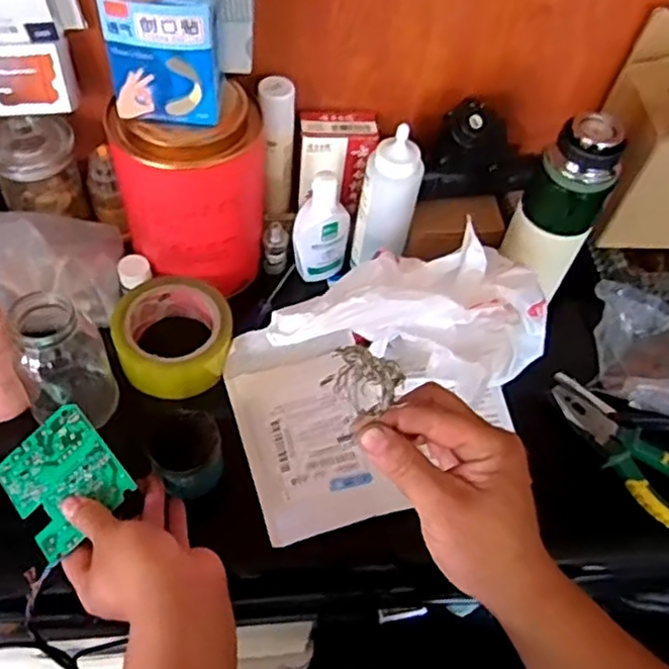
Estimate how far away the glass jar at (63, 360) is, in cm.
54.6
